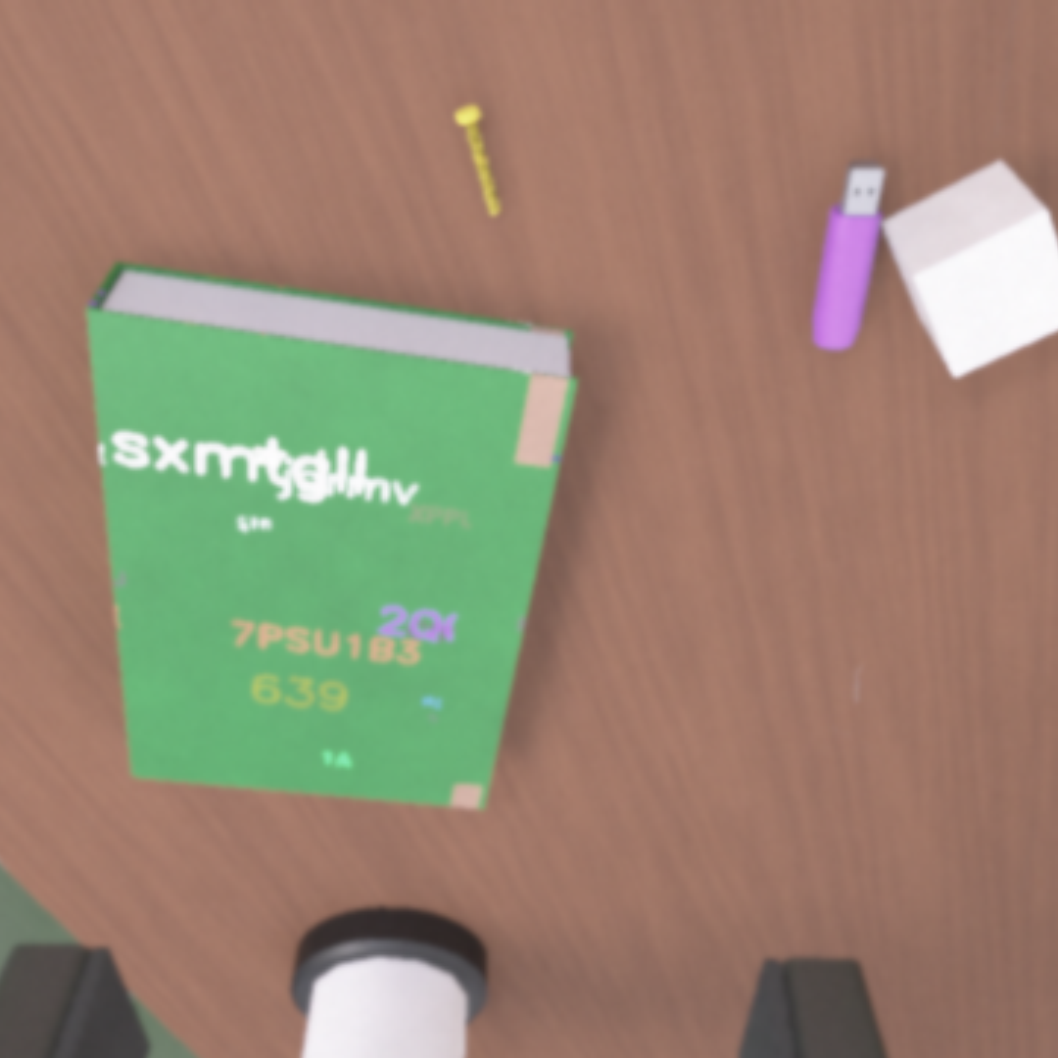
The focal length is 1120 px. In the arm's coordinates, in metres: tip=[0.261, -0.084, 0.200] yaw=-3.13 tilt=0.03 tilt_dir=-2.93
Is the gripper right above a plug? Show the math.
Plug: pixel (847, 257)
Going straight down, the gripper lands at: (487, 210)
Gap right in the image: about 0.096 m
Gap up in the image: about -0.007 m
Image right, in the arm's axes = (cos(yaw), sin(yaw)) = (cos(-3.13), sin(-3.13)) = (-1.000, -0.012)
Image up, in the arm's axes = (-sin(yaw), cos(yaw)) = (0.012, -1.000)
Move = gap right * image right + gap up * image up = 0.096 * (-1.000, -0.012) + (-0.007) * (0.012, -1.000) = (-0.096, 0.006) m
New position = tip + move = (0.261, -0.084) + (-0.096, 0.006) = (0.165, -0.078) m
Length of the move = sqrt((-0.096)^2 + 0.006^2) = 0.096 m
Lined up (within 0.02 m)? 0.096 >= 0.02, so no
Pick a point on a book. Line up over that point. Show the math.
Book: pixel (318, 530)
Going straight down, the gripper lands at: (487, 210)
Gap right in the image: about -0.049 m
Gap up in the image: about -0.086 m
Image right, in the arm's axes = (cos(yaw), sin(yaw)) = (cos(-3.13), sin(-3.13)) = (-1.000, -0.012)
Image up, in the arm's axes = (-sin(yaw), cos(yaw)) = (0.012, -1.000)
Move = gap right * image right + gap up * image up = -0.049 * (-1.000, -0.012) + (-0.086) * (0.012, -1.000) = (0.048, 0.087) m
New position = tip + move = (0.261, -0.084) + (0.048, 0.087) = (0.309, 0.003) m
Length of the move = sqrt(0.048^2 + 0.087^2) = 0.099 m
Lined up before moving (within 0.02 m)? 0.099 >= 0.02, so no
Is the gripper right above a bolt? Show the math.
Bolt: pixel (468, 119)
Going straight down, the gripper lands at: (487, 210)
Gap right in the image: about -0.004 m
Gap up in the image: about 0.025 m
Image right, in the arm's axes = (cos(yaw), sin(yaw)) = (cos(-3.13), sin(-3.13)) = (-1.000, -0.012)
Image up, in the arm's axes = (-sin(yaw), cos(yaw)) = (0.012, -1.000)
Move = gap right * image right + gap up * image up = -0.004 * (-1.000, -0.012) + 0.025 * (0.012, -1.000) = (0.004, -0.025) m
New position = tip + move = (0.261, -0.084) + (0.004, -0.025) = (0.265, -0.109) m
Length of the move = sqrt(0.004^2 + (-0.025)^2) = 0.025 m
Lined up (within 0.02 m)? 0.025 >= 0.02, so no
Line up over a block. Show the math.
Block: pixel (983, 268)
Going straight down, the gripper lands at: (487, 210)
Gap right in the image: about 0.122 m
Gap up in the image: about 0.001 m
Image right, in the arm's axes = (cos(yaw), sin(yaw)) = (cos(-3.13), sin(-3.13)) = (-1.000, -0.012)
Image up, in the arm's axes = (-sin(yaw), cos(yaw)) = (0.012, -1.000)
Move = gap right * image right + gap up * image up = 0.122 * (-1.000, -0.012) + 0.001 * (0.012, -1.000) = (-0.122, -0.002) m
New position = tip + move = (0.261, -0.084) + (-0.122, -0.002) = (0.139, -0.086) m
Length of the move = sqrt((-0.122)^2 + (-0.002)^2) = 0.122 m
Lined up before moving (within 0.02 m)? 0.122 >= 0.02, so no
